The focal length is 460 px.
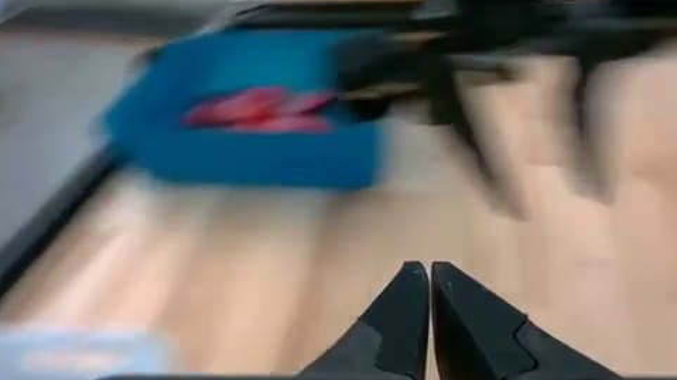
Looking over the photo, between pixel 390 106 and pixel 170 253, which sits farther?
pixel 170 253

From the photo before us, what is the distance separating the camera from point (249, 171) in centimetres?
42.1

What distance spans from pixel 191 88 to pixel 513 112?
36.1 cm

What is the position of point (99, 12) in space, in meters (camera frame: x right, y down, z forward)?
(-1.616, -1.212, 3.312)

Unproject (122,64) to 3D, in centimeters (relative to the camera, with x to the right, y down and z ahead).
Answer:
(-118.4, -69.3, 266.7)

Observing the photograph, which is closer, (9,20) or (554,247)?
(554,247)

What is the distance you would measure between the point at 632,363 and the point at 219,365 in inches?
10.32

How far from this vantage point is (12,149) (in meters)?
2.171

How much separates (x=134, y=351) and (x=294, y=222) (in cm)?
17.3

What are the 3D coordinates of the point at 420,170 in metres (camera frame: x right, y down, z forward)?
(0.076, -0.018, 0.420)

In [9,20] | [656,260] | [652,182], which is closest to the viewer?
[656,260]

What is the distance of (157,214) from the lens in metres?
0.422

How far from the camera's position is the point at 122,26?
121.31 inches

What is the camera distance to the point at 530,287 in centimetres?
31.3

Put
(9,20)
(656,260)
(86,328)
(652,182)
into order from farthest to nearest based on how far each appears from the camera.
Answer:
(9,20), (652,182), (86,328), (656,260)

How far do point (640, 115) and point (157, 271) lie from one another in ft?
1.560

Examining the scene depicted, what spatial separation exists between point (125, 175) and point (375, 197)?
250mm

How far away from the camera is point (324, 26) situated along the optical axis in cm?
66.5

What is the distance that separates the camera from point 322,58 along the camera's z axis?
525 mm

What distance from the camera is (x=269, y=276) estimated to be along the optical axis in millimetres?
354

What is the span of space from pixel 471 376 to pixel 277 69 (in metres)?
0.514

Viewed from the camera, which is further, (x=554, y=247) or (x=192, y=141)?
(x=192, y=141)

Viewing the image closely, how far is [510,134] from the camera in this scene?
1.450ft
